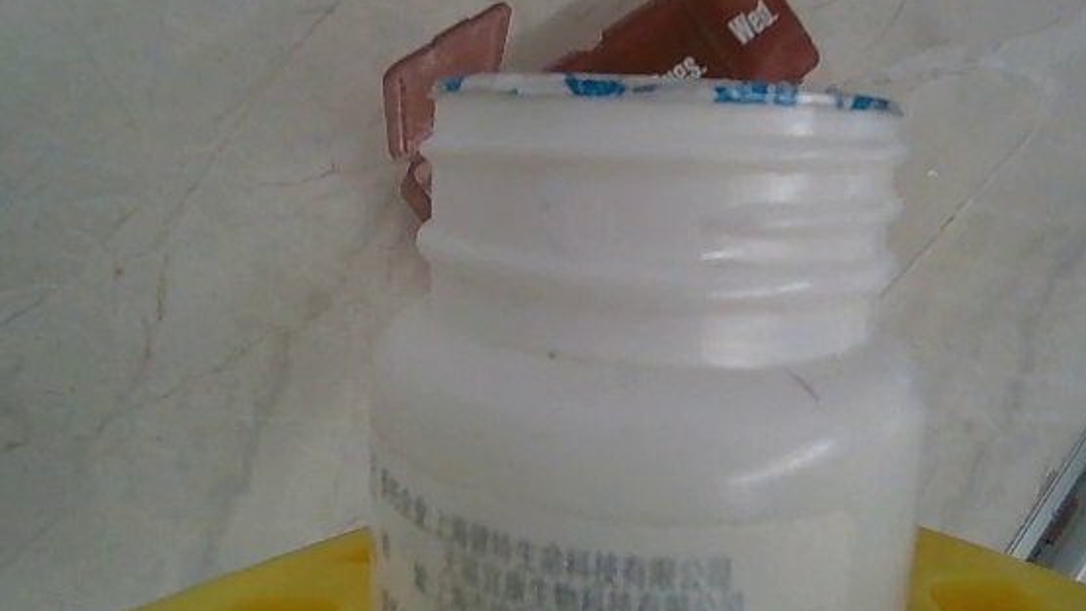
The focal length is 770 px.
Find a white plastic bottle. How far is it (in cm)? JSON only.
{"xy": [645, 436], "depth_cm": 5.0}
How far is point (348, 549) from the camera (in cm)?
7.7
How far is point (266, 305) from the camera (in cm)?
17.3
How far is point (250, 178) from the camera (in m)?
0.174
